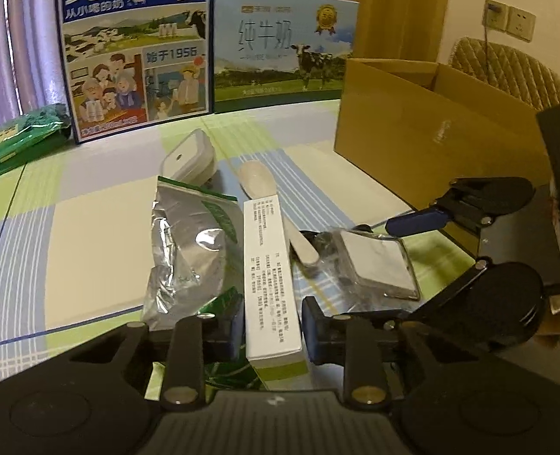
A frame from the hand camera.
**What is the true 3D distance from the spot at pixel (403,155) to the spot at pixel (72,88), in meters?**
Around 0.436 m, point to point.

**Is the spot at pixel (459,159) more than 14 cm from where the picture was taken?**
Yep

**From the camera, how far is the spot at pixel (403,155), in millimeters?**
Its depth is about 322 mm.

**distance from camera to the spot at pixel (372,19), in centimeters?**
I'd estimate 66.7 cm.

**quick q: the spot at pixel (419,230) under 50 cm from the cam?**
Yep

